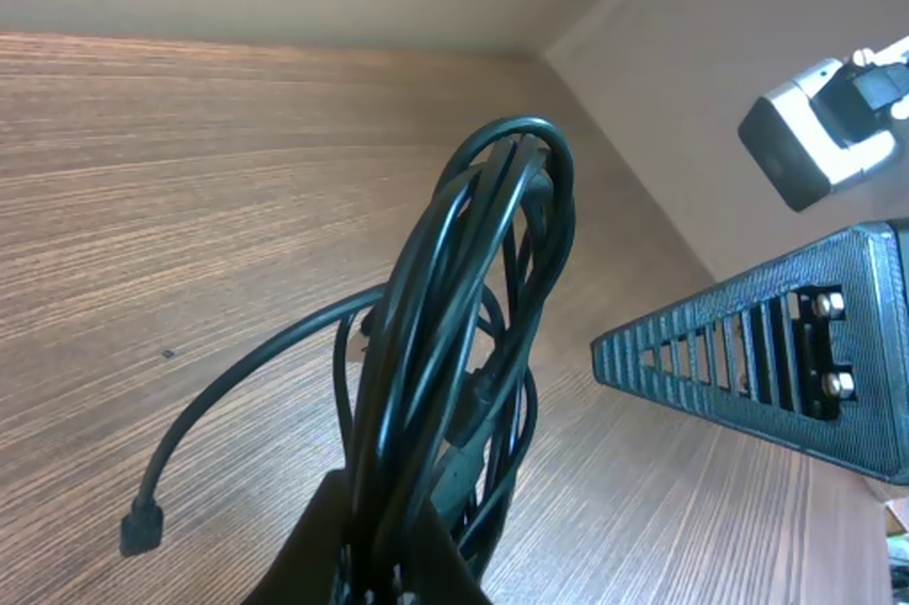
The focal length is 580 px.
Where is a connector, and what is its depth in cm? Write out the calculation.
Pixel: (139, 534)
Endpoints: (141, 506), (141, 552)
Span in pixels = 552 - 506 = 46 px
Physical span ≈ 1.7 cm
Distance = focal length * physical span / span in pixels = 580 * 1.7 / 46 = 21.4 cm
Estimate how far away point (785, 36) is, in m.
0.704
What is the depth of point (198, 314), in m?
0.301
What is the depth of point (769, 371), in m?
0.162
